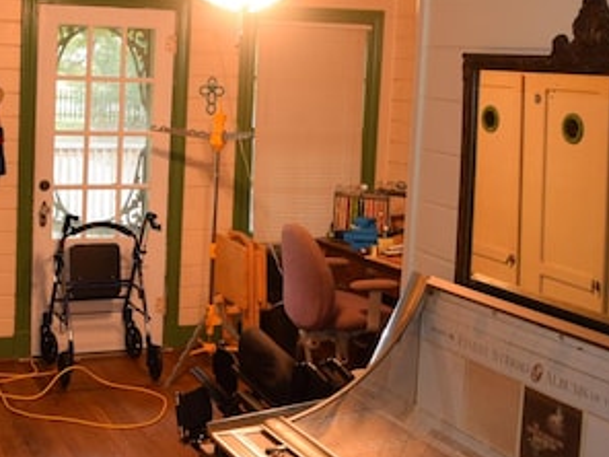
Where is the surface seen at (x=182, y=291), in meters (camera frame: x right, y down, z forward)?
(-0.75, 0.38, 6.38)

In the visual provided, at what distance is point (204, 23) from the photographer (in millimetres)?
6143

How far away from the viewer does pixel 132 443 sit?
488 cm

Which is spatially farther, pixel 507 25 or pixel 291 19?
pixel 291 19

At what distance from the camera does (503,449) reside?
2.33 m

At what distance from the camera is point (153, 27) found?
19.8 ft

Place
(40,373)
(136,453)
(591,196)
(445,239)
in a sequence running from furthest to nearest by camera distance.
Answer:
(40,373)
(136,453)
(445,239)
(591,196)

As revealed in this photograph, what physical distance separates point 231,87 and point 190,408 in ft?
9.70

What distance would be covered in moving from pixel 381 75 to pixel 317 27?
522mm

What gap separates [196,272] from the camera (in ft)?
21.0

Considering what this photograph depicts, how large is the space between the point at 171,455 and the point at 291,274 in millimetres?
993

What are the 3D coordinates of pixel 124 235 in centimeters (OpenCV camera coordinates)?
(-106, 4, 613)

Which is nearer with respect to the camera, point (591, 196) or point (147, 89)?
point (591, 196)

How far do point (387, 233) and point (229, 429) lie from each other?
369 cm

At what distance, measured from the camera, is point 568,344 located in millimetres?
2176

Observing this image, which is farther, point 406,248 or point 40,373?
point 40,373

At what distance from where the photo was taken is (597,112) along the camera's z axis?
215cm

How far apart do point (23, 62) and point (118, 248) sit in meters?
1.19

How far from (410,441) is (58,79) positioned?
13.1 ft

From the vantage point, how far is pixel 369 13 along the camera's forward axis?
656cm

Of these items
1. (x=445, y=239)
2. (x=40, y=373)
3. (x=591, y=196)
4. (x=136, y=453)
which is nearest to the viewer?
(x=591, y=196)

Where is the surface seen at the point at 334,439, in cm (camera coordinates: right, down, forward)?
(6, 47, 240)
